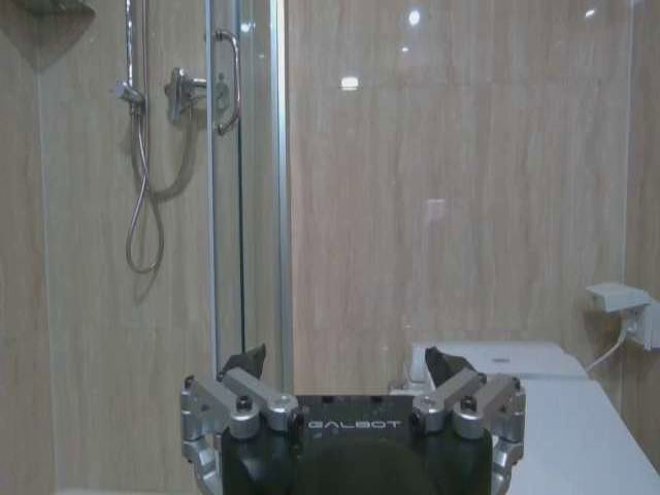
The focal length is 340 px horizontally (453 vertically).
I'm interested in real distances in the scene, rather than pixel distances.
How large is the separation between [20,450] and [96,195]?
65.7cm

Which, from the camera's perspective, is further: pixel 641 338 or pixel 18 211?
pixel 18 211

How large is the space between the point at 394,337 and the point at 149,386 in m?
0.809

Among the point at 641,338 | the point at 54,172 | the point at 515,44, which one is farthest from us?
the point at 54,172

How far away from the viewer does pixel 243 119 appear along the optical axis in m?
0.741

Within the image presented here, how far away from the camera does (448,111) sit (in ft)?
3.427

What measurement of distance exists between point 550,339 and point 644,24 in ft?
2.429

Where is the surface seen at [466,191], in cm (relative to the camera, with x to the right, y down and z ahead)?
(41.8, -13.5, 103.1)

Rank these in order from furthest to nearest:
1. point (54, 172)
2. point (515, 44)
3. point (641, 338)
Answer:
point (54, 172) > point (515, 44) > point (641, 338)

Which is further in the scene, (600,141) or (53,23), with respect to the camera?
(53,23)

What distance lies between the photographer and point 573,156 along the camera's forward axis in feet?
3.258

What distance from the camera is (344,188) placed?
3.499ft

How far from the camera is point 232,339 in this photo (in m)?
0.634

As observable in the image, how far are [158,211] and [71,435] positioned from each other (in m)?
0.618

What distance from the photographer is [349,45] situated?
3.558 ft

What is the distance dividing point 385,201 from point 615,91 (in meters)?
0.715

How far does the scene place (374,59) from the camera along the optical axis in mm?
1074

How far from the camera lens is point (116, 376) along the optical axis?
43.53 inches

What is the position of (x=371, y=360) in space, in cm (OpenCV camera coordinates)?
(12.5, 25.4, 102.8)

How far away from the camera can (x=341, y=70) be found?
42.70 inches

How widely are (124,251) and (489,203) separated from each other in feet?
3.877

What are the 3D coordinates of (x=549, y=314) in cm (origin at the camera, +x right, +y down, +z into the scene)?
(64.6, 14.3, 98.3)
